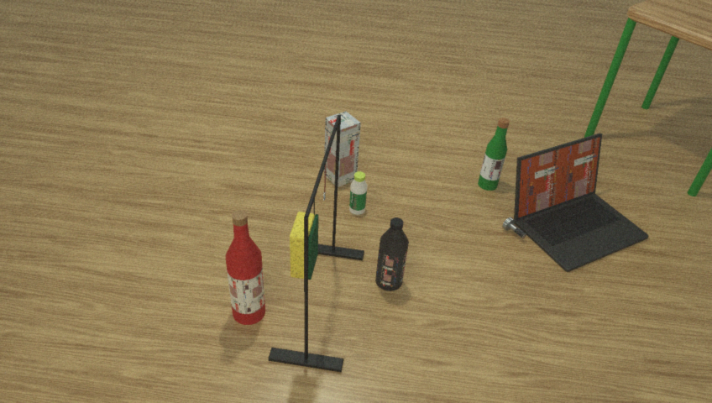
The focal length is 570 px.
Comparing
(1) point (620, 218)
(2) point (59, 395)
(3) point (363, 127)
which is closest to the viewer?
(2) point (59, 395)

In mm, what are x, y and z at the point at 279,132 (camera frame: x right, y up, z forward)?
(-259, 234, 1919)

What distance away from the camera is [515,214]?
1609 mm

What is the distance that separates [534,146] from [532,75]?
53.9 centimetres

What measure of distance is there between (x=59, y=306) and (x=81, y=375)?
0.214 meters

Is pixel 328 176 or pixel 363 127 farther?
pixel 363 127

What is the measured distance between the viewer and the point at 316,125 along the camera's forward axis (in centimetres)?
196.5

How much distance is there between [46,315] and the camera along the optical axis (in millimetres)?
1289

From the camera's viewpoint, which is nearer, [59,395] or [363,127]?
[59,395]

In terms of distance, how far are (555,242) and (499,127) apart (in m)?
0.355

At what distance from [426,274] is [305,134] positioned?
28.01 inches

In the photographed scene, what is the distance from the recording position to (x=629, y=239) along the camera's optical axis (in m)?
1.582

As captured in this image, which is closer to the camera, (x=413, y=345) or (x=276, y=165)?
(x=413, y=345)

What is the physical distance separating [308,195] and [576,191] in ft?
2.606

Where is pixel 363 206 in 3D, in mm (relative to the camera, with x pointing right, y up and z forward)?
(20, -15, 1606)

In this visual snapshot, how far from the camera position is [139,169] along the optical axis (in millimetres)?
1721

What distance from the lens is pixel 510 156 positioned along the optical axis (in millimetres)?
1885

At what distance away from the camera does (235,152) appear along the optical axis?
1816mm

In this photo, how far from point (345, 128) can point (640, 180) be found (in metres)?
0.979

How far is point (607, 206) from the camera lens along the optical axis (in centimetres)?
168.9

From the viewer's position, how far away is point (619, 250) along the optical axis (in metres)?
1.559

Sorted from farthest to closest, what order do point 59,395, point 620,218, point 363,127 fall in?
point 363,127
point 620,218
point 59,395

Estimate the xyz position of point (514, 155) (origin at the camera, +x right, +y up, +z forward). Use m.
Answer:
(0.526, 0.152, 1.891)
